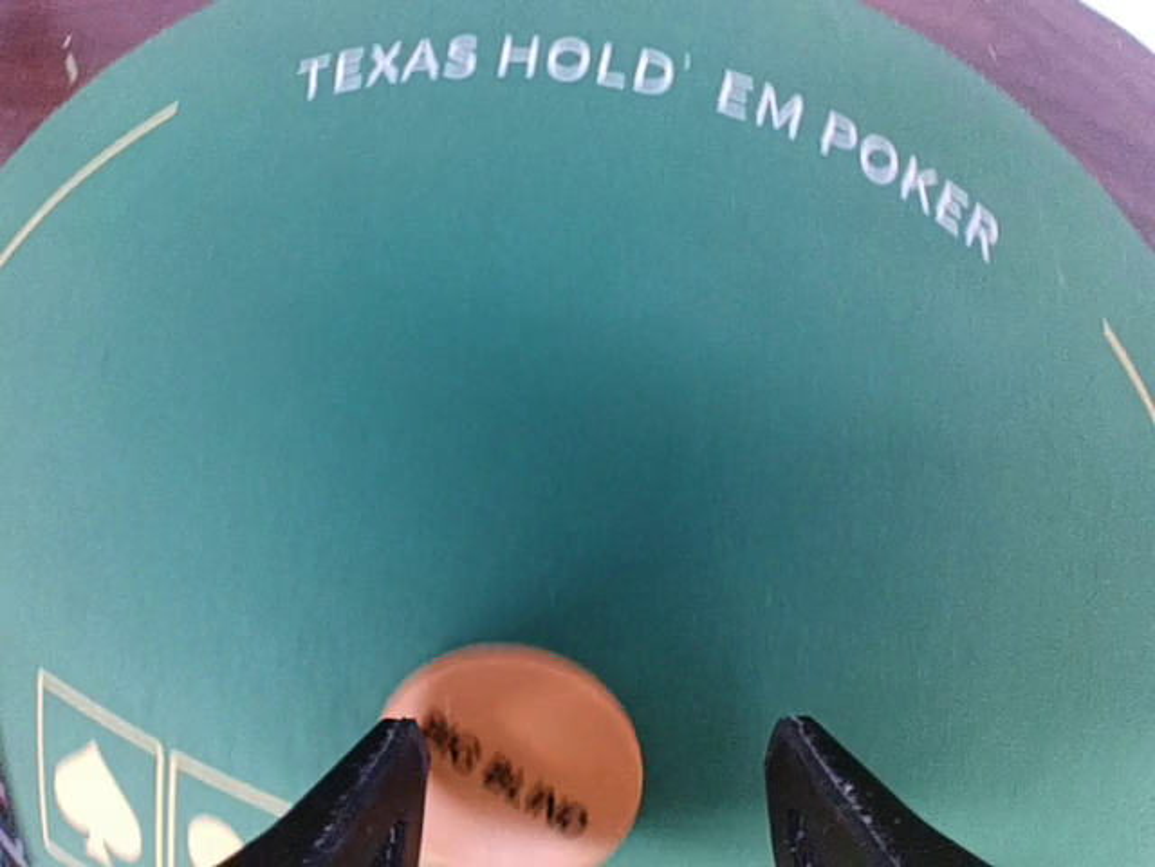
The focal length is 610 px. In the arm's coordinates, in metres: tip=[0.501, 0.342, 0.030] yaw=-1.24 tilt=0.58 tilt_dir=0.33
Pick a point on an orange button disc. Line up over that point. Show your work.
Orange button disc: pixel (515, 759)
Going straight down, the gripper lands at: (596, 753)
Error right in the picture ~ -0.014 m
Error up in the picture ~ -0.001 m
Picture right, in the arm's axes = (cos(yaw), sin(yaw)) = (cos(-1.24), sin(-1.24)) = (0.325, -0.946)
Picture up, in the arm's axes = (-sin(yaw), cos(yaw)) = (0.946, 0.325)
Move = error right * picture right + error up * picture up = -0.014 * (0.325, -0.946) + (-0.001) * (0.946, 0.325) = (-0.005, 0.013) m
Target = tip + move = (0.501, 0.342) + (-0.005, 0.013) = (0.496, 0.355) m
Length of the move = sqrt((-0.005)**2 + 0.013**2) = 0.014 m
Lined up already (within 0.02 m)? 0.014 < 0.02, so yes
